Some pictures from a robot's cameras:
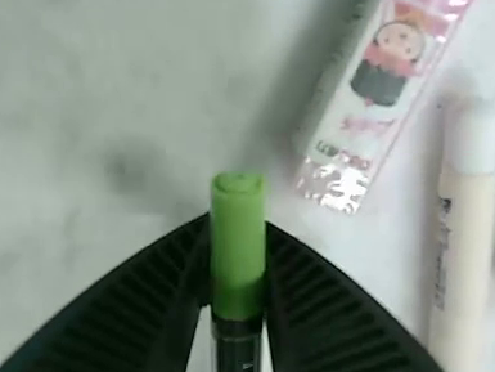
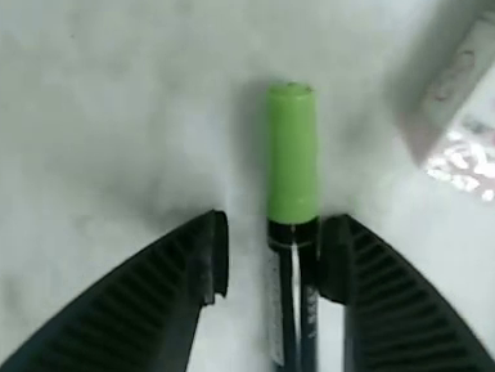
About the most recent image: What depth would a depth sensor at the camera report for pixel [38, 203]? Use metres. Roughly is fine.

0.13

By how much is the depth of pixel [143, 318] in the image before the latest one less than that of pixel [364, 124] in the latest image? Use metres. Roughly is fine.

0.02

